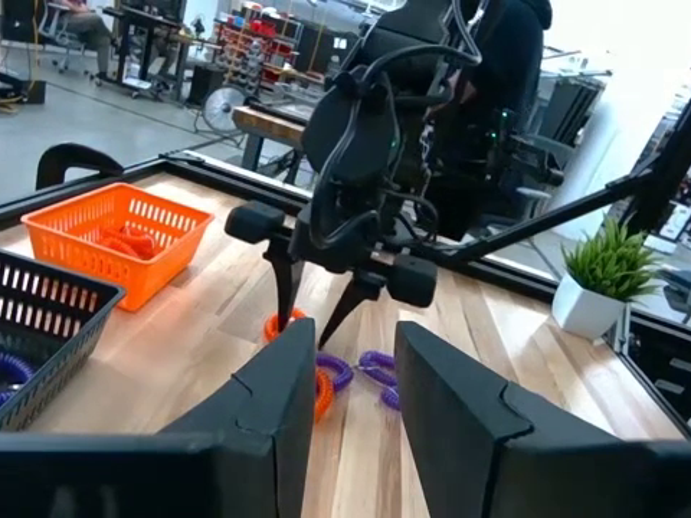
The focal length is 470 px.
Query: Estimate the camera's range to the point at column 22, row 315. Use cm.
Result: 32.1 cm
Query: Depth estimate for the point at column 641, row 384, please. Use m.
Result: 0.584 m
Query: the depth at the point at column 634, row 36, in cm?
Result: 332.7 cm
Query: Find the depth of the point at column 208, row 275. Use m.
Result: 0.490 m
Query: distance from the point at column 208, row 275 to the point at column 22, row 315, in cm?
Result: 19.1 cm
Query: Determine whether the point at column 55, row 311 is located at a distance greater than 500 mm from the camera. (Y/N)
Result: N
